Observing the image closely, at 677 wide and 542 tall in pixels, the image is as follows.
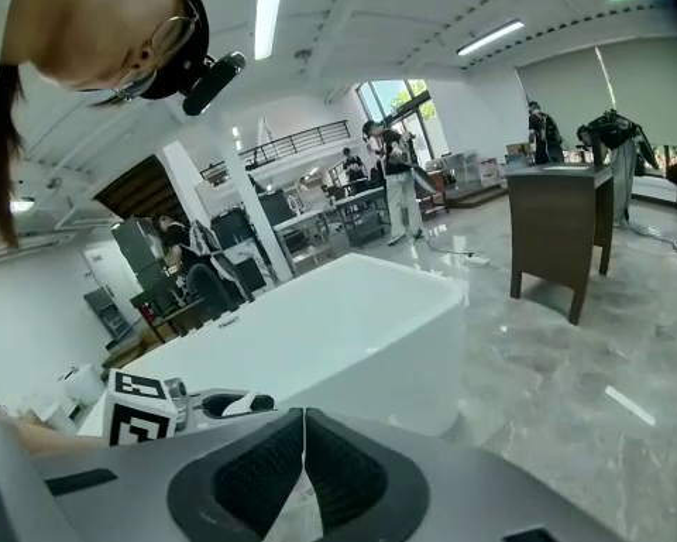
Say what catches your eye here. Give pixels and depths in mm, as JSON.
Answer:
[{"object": "bathtub", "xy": [329, 323], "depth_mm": 1103}]

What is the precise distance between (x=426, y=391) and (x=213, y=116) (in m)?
3.74

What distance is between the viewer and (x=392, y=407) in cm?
49.0

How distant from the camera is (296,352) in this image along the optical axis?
104.7cm

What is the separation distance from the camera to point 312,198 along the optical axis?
3779mm

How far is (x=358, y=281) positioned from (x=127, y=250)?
3715 millimetres

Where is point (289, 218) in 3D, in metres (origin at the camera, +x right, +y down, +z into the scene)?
(-0.749, -0.851, 3.313)

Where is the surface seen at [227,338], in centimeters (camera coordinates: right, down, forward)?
(-54.2, 32.2, 92.0)

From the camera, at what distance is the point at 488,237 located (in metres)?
2.28

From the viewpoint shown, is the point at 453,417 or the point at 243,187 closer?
the point at 453,417

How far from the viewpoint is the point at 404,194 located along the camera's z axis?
296.1cm

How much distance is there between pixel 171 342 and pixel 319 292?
83.7cm

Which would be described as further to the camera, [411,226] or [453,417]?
[411,226]

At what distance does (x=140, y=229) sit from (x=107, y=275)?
76.81 inches

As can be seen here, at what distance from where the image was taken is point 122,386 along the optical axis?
11.4 cm

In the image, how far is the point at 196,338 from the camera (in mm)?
869

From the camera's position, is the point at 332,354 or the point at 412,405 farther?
the point at 332,354

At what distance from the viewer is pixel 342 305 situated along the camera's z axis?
111.7cm
